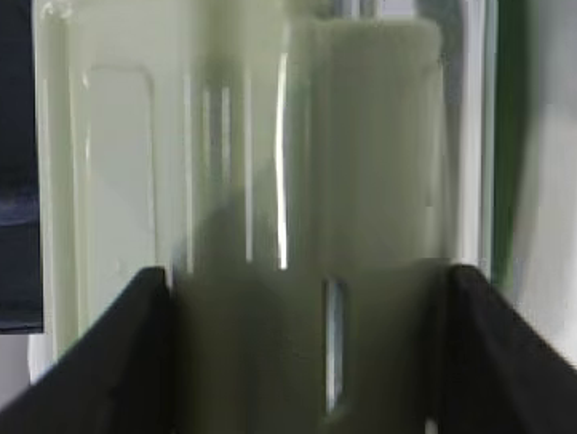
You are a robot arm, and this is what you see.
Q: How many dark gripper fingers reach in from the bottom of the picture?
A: Two
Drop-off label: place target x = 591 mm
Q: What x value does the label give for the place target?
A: 591 mm
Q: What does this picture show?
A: It shows a blurry close-up of a greenish object between two dark gripper fingers, with a shiny pale green surface behind it.
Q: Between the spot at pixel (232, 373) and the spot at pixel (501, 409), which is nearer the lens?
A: the spot at pixel (501, 409)
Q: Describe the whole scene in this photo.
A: A pale green, shiny object with raised edges and grooves fills much of the view, and a blurry greenish block-like shape is in front of it. Two dark gripper fingers reach in from the bottom corners. Dark areas show on the left, with a green strip and a pale grey surface on the right.
